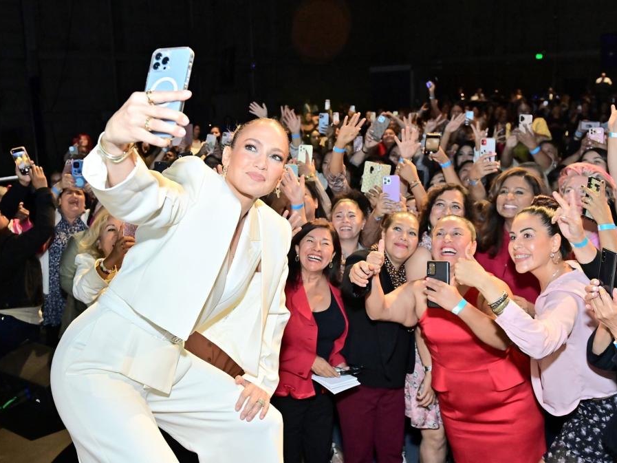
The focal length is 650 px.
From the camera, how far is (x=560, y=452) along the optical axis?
9.12 ft

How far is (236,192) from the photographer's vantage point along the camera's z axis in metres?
2.50

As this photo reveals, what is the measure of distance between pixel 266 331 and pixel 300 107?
1359cm

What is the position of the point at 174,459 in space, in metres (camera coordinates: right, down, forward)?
(-0.46, 0.78, 2.22)

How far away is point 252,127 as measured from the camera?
2.55 metres

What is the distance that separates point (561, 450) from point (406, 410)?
0.99m

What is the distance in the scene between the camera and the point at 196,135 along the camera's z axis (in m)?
9.82

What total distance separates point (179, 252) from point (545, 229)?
175cm

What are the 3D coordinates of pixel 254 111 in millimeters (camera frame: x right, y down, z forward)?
(-555, -1224, 6634)

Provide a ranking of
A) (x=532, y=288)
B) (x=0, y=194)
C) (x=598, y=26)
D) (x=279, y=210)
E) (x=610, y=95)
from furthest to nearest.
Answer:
(x=598, y=26) → (x=610, y=95) → (x=0, y=194) → (x=279, y=210) → (x=532, y=288)

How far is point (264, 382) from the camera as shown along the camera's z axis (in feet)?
8.98

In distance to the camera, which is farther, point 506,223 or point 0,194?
point 0,194

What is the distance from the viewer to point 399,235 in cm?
360

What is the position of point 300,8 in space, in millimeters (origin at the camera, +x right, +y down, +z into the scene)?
(-203, -5485, 15969)

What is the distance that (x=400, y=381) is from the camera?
140 inches

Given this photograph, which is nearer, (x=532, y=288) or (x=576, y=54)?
(x=532, y=288)

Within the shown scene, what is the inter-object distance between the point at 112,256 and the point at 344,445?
1.64 metres

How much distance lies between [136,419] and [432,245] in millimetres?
1791

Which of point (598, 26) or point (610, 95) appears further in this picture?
point (598, 26)

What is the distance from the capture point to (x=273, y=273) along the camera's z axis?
2.74 meters

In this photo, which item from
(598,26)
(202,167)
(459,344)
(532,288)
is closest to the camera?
(202,167)

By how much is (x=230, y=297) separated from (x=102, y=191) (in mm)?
884

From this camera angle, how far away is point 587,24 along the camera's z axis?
52.9 feet
